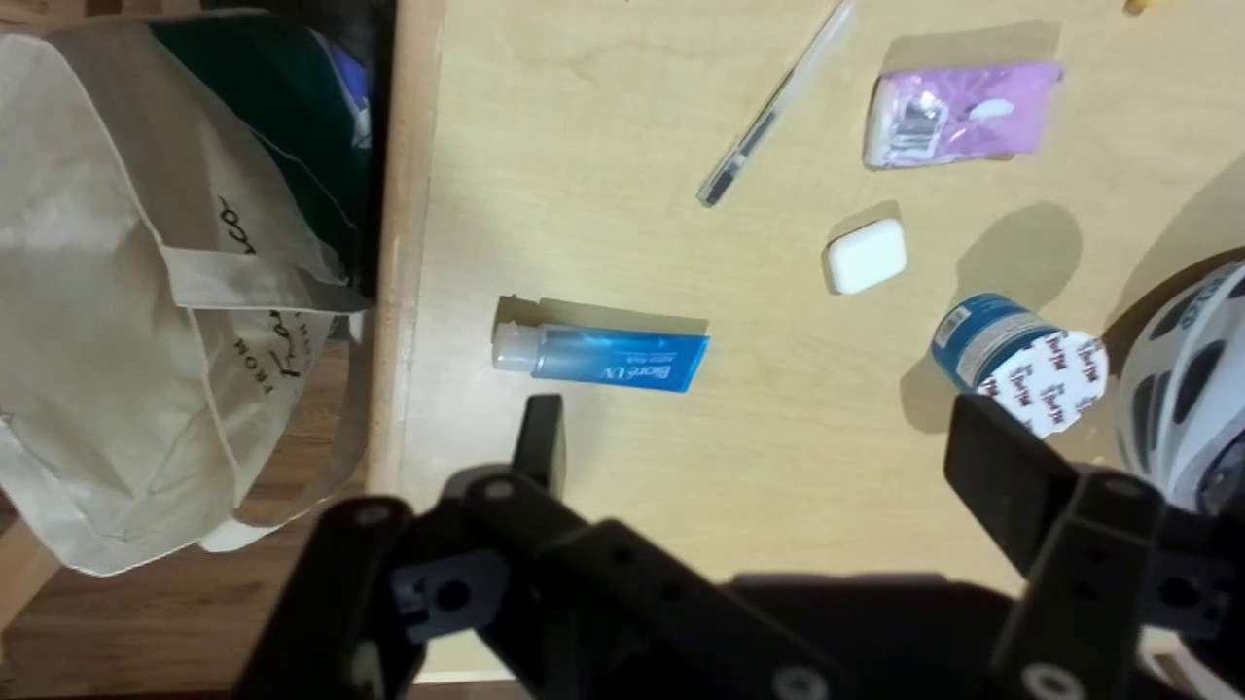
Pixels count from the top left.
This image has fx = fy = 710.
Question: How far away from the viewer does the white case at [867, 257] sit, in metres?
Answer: Around 0.49 metres.

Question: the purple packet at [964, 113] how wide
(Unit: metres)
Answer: Around 0.06 metres.

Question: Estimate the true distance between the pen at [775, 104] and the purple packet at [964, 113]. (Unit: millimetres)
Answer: Around 116 millimetres.

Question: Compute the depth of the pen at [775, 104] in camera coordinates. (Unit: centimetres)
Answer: Around 44 centimetres.

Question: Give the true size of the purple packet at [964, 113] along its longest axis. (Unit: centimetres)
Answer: Around 11 centimetres.

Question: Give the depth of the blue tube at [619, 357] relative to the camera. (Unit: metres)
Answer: Around 0.49 metres.

